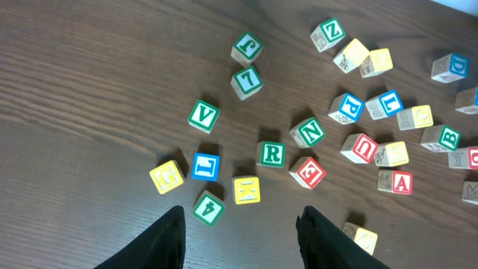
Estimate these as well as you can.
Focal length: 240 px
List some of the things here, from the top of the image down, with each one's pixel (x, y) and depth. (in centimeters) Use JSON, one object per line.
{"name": "green letter block", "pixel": [328, 33], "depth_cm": 33.0}
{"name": "green letter block", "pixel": [248, 47], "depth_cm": 31.1}
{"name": "yellow letter block", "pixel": [355, 53], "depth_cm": 33.1}
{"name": "yellow letter block", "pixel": [379, 61], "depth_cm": 33.6}
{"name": "blue letter block", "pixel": [459, 64], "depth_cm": 35.4}
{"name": "green letter block", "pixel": [246, 82], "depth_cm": 30.6}
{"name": "blue letter block", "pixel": [390, 101], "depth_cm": 33.3}
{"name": "blue letter block", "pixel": [351, 107], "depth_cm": 32.3}
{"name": "yellow letter block", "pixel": [422, 116], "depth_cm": 33.8}
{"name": "green letter block", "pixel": [203, 116], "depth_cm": 29.4}
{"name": "green letter block", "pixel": [308, 132], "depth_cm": 31.1}
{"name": "green letter block", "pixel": [442, 138], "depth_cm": 33.8}
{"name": "yellow letter block", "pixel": [396, 153], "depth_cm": 32.6}
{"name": "green letter block", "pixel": [270, 154], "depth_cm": 30.2}
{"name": "blue letter block", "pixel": [205, 167], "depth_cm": 28.9}
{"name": "red letter block", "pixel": [306, 171], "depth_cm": 30.6}
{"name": "yellow letter block", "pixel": [167, 176], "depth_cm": 28.2}
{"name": "yellow letter block", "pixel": [246, 189], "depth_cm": 29.3}
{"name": "green letter block", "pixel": [208, 208], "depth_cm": 28.5}
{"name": "yellow letter block", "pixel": [367, 240], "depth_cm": 30.9}

